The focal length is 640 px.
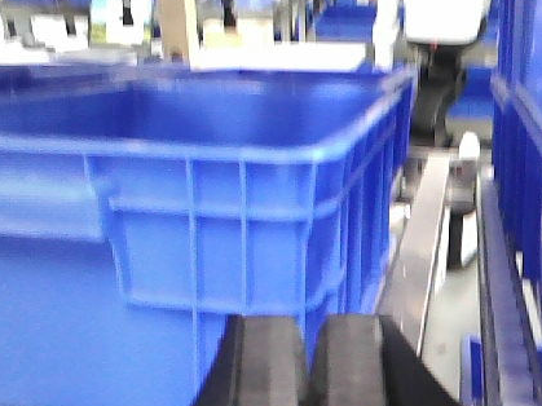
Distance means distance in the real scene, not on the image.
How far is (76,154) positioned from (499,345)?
14.17 inches

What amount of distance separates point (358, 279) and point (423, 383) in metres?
0.34

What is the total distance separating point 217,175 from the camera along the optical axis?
0.29m

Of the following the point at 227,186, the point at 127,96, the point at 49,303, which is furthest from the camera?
the point at 127,96

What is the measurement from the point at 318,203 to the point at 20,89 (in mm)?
577

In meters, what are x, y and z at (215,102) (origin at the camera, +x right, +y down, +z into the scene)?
(-0.062, -0.112, 0.714)

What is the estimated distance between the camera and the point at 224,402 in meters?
0.09

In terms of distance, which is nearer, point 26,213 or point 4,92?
point 26,213

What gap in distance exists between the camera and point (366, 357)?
101 mm

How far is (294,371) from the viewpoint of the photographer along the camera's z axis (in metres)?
0.10

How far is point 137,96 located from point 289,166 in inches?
19.07

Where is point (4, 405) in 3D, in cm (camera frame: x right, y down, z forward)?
(-14.9, 11.4, 37.4)

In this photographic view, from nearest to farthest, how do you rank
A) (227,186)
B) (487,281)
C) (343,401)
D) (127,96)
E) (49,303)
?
1. (343,401)
2. (227,186)
3. (49,303)
4. (487,281)
5. (127,96)

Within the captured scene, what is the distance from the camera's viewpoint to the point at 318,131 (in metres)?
0.69

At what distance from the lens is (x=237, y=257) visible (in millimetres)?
305

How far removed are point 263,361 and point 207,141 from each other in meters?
0.64

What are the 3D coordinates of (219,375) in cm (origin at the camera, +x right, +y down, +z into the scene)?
(-0.8, 2.6, 9.8)

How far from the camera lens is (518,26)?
2.250 feet

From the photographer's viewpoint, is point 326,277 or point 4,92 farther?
point 4,92

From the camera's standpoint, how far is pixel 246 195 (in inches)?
11.63

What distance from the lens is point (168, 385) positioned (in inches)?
13.10

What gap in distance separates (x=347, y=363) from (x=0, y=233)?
0.26 metres
